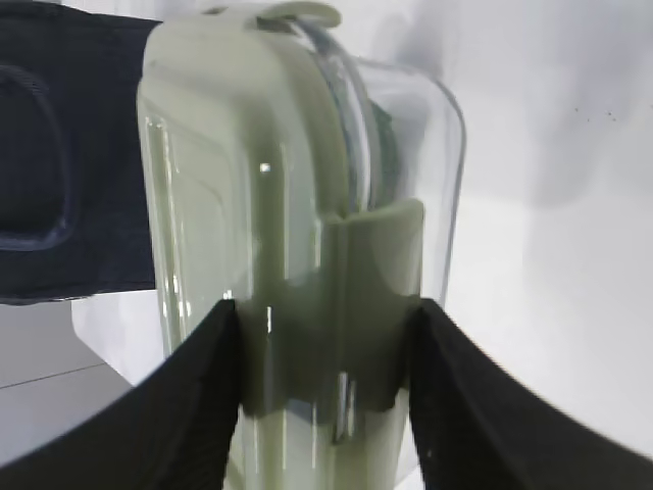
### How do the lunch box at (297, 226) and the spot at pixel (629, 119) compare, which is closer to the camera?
lunch box at (297, 226)

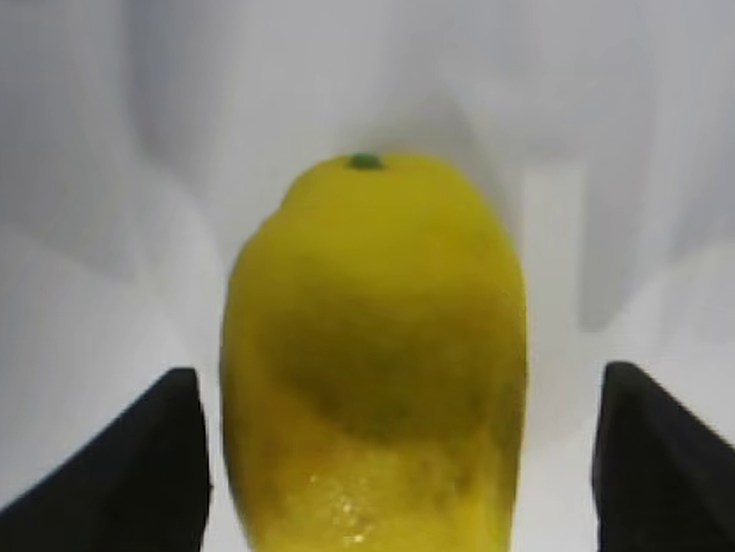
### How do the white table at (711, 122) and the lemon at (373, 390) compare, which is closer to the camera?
lemon

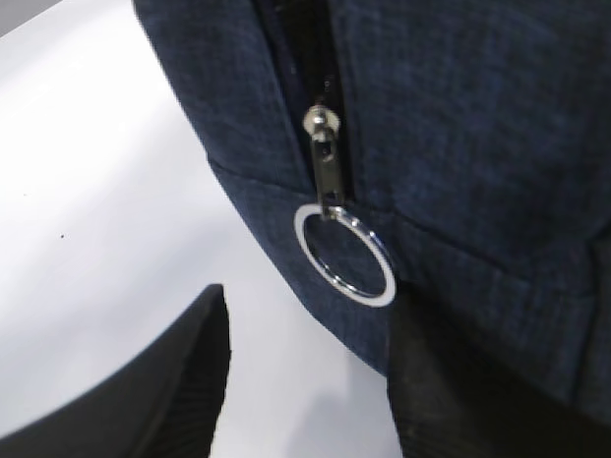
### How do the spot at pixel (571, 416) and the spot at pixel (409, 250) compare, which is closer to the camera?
spot at pixel (571, 416)

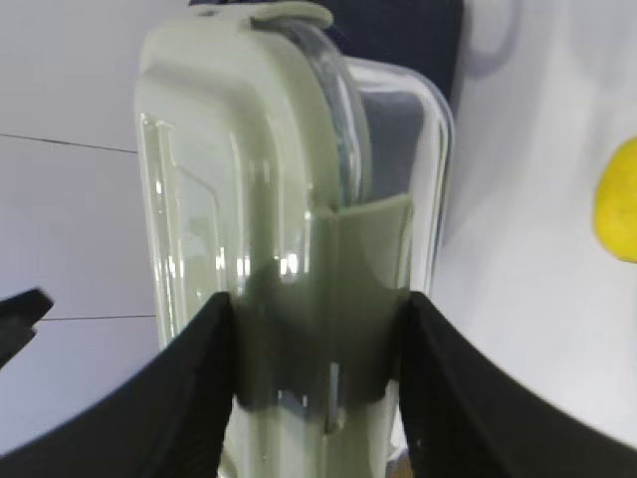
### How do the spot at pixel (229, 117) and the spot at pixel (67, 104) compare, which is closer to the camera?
spot at pixel (229, 117)

